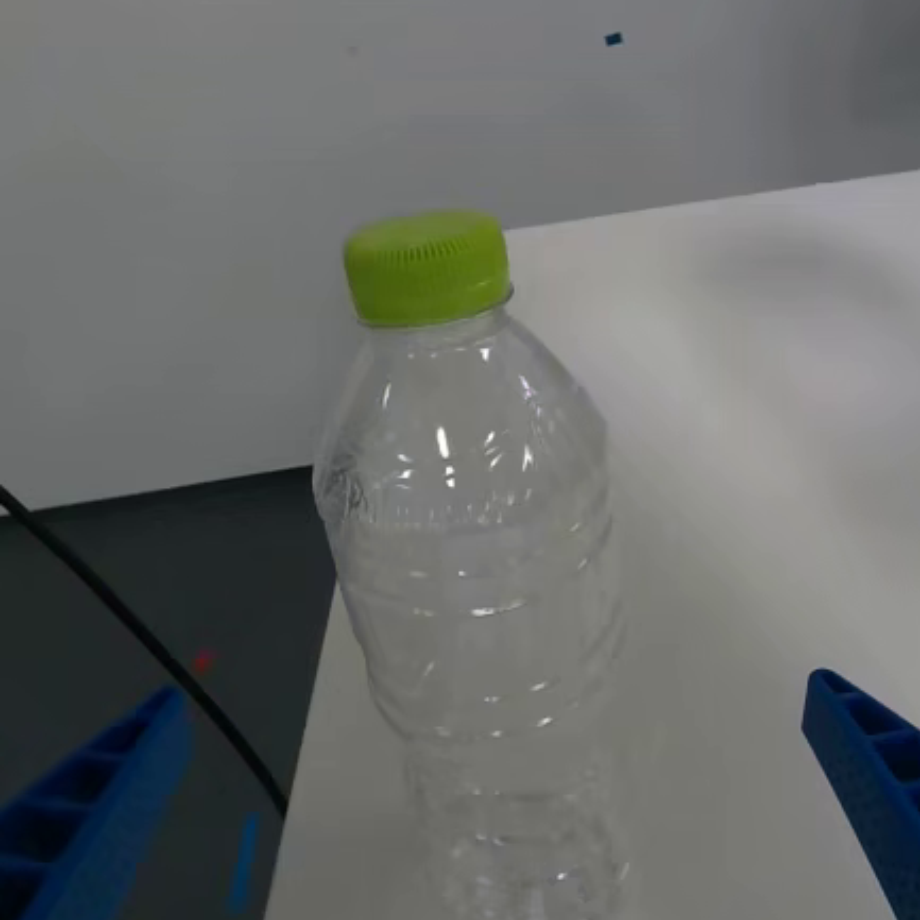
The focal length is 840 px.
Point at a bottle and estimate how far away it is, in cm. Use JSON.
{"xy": [466, 508], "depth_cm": 15.7}
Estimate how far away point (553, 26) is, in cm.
153.4
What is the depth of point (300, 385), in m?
1.837
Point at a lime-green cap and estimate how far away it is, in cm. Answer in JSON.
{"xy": [445, 264], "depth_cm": 14.9}
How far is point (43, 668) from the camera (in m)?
1.503
